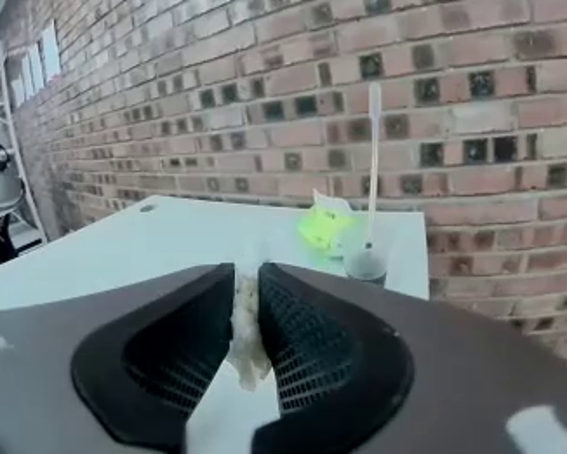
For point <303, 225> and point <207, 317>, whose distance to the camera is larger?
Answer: Point <303, 225>
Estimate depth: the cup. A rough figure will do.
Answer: Roughly 0.34 m
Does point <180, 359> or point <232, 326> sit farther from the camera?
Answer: Point <232, 326>
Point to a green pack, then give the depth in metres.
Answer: <327, 225>, 0.46 m
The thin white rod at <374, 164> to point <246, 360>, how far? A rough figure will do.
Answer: Roughly 0.31 m
